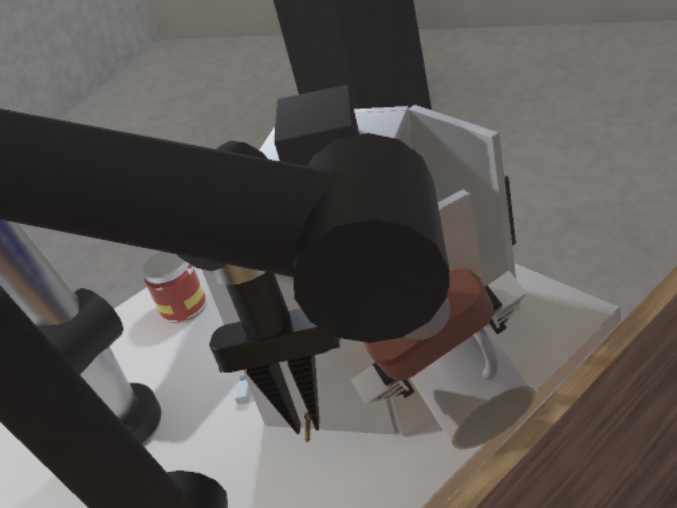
From this vantage point, how far off is the mug seen at (473, 388)?
1) 217.0 cm 2) 66.8 cm 3) 120.4 cm
Answer:
2)
is the box seen at (313, 123) more distant from the lens than the jar seen at (173, 287)
1) No 2) Yes
Answer:
1)
Distance from camera to the point at (8, 497): does it exceed 200 cm?
1) No 2) Yes
Answer:
1)
Find the distance between the point at (73, 318) and the camera.
1) 151.6 cm 2) 213.5 cm 3) 300.8 cm 4) 107.6 cm
Answer:
4)
How far into the scene is the point at (134, 408), counting from the camera?
1) 216.8 cm 2) 118.5 cm
Answer:
2)
If I'm looking through this camera, how far away is the point at (241, 386)?
1) 120.6 cm 2) 61.3 cm 3) 467.4 cm 4) 237.4 cm
Answer:
1)
distance camera the point at (164, 260)
1) 136.1 cm 2) 220.5 cm 3) 357.2 cm 4) 84.0 cm
Answer:
1)
